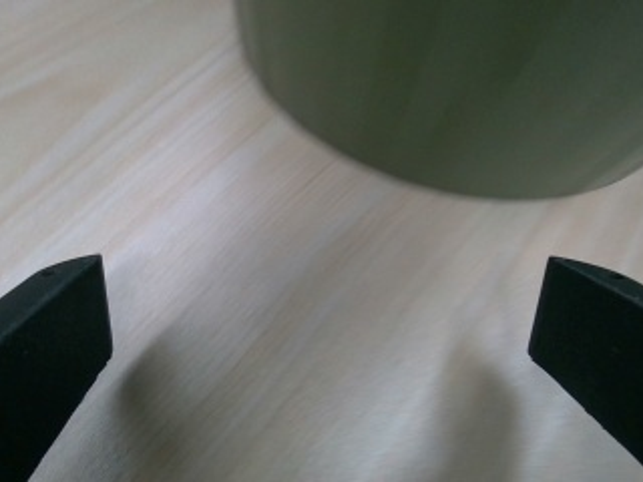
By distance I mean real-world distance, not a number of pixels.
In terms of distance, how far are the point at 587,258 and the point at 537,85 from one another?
0.058 m

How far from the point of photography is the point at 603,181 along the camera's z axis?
13.1 cm

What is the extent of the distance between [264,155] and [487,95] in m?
0.065

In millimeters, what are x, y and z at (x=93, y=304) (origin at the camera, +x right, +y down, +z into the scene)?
(-41, 11, 75)

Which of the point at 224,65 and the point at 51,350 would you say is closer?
the point at 51,350

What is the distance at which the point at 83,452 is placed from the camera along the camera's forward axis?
9.0 cm

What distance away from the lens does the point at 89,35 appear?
0.493 ft

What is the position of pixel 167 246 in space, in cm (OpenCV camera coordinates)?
(-4.2, 0.1, 11.5)

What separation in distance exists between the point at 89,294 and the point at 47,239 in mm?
52

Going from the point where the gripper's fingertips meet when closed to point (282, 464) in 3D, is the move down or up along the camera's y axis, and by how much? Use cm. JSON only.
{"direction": "down", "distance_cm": 4.1}

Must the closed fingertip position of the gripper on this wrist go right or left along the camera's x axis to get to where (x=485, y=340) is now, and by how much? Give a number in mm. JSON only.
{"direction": "right", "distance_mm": 41}

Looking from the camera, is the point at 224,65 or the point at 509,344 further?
the point at 224,65

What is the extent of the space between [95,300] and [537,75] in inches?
3.66

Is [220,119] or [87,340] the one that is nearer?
[87,340]

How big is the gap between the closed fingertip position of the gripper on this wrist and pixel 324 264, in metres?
0.004

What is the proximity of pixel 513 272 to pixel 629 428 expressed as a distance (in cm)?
5.3

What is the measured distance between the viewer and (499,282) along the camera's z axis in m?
0.119

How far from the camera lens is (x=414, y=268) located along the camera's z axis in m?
0.119

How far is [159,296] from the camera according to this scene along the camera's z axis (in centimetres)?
10.8

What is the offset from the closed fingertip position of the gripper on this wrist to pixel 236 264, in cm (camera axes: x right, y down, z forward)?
(-2.2, -0.1, 0.1)

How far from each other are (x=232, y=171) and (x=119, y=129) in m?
0.040

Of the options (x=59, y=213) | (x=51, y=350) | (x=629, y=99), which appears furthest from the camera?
(x=59, y=213)

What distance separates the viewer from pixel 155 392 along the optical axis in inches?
3.84

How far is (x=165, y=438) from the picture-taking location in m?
0.093

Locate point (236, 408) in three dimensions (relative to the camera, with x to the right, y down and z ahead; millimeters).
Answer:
(-20, 38, 98)

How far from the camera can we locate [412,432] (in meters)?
0.100

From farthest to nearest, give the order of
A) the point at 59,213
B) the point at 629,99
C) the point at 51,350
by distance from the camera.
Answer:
the point at 59,213 > the point at 629,99 > the point at 51,350
